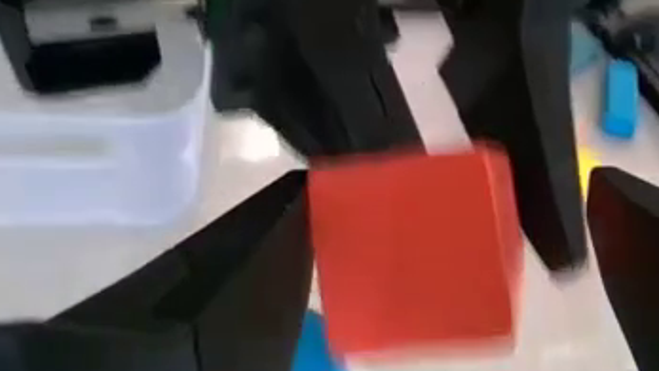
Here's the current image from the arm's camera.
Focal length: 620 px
how far in front of the tool tip is the blue block at [620, 115], along the approach
0.316 m
Sideways move to line up with the blue block at [620, 115], please.
right by 0.154 m
